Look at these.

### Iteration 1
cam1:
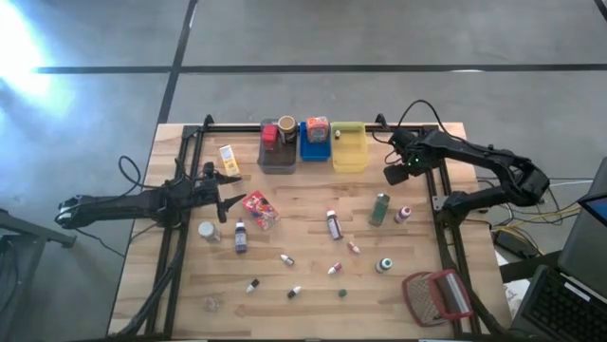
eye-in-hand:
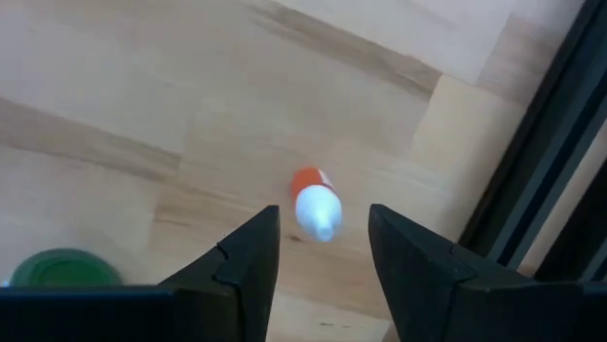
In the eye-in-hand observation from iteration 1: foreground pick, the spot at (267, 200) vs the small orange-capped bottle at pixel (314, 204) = small orange-capped bottle at pixel (314, 204)
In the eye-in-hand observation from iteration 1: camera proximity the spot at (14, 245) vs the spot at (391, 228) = spot at (391, 228)

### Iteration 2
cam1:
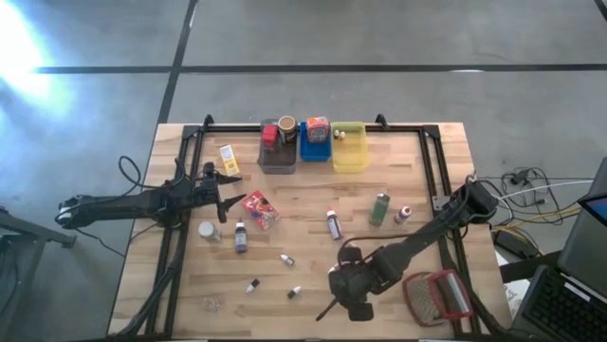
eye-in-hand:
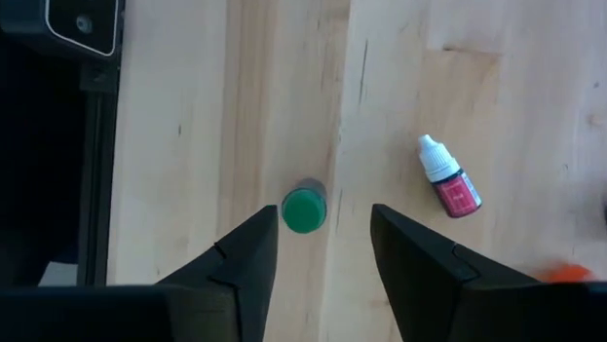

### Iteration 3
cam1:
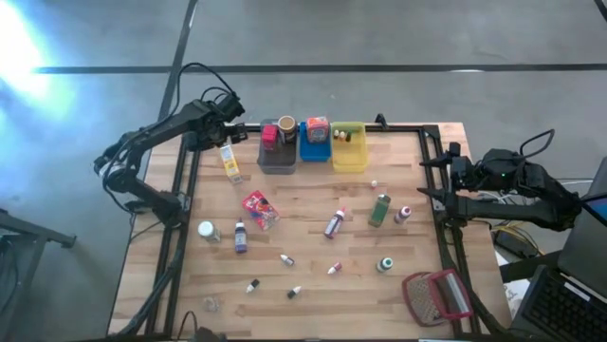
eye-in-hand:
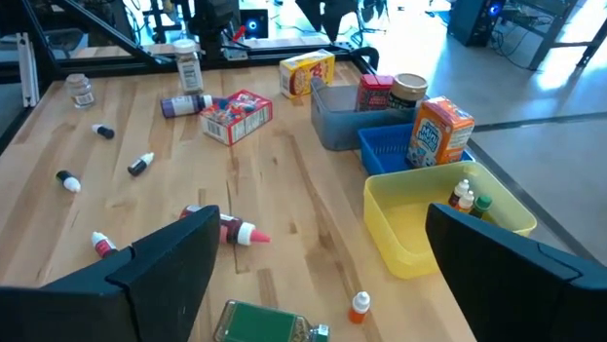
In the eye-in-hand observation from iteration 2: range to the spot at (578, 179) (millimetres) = 179
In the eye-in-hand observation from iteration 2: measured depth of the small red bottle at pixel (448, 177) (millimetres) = 166
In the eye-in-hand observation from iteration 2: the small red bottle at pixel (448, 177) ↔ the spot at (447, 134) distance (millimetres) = 29
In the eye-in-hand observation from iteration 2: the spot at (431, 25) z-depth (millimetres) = 179
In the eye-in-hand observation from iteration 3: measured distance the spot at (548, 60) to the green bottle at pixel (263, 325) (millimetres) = 3905
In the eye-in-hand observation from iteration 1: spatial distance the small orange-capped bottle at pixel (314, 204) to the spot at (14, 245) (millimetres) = 144
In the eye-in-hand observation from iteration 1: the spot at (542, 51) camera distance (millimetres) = 140
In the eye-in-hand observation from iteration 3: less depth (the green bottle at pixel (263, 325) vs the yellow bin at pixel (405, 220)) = green bottle
